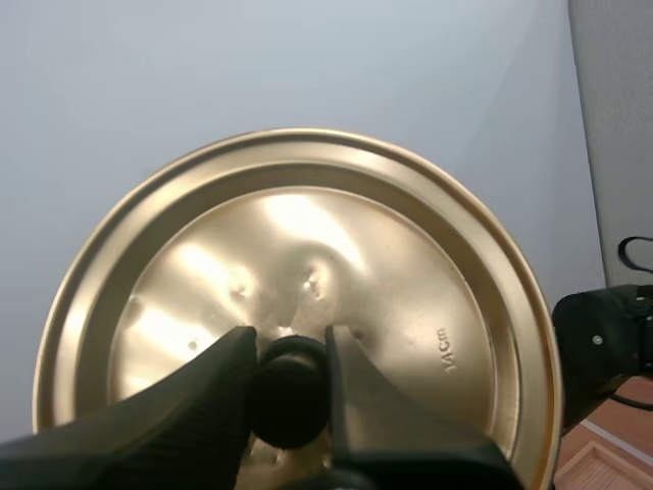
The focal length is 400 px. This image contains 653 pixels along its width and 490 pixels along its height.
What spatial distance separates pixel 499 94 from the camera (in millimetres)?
573

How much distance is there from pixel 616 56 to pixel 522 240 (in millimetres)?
307

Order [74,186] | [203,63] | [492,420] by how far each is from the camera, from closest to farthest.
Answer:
[492,420] < [74,186] < [203,63]

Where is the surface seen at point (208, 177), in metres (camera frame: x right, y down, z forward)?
(-0.045, -0.024, 0.141)

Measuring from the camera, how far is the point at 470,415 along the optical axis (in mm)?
133

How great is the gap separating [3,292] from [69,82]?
200 millimetres

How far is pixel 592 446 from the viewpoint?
0.551m

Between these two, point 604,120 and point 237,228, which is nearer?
point 237,228

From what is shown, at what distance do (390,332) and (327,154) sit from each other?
0.217ft

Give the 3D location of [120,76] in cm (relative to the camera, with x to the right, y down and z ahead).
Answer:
(-19.9, -15.7, 36.8)

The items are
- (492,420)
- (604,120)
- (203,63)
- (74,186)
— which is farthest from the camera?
(604,120)

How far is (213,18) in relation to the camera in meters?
0.394

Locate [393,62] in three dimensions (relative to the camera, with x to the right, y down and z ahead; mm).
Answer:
(74, -225, 490)

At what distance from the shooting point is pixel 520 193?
0.626m

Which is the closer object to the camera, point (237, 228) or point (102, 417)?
point (102, 417)

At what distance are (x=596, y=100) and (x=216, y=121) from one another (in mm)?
611

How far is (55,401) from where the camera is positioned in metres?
0.129

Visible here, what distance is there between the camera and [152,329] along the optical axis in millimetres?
140

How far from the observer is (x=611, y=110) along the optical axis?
634mm

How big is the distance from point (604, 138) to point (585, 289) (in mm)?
284

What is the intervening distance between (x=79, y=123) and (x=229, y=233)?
310 millimetres

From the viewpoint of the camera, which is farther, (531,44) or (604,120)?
(604,120)

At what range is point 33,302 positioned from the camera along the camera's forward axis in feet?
1.205
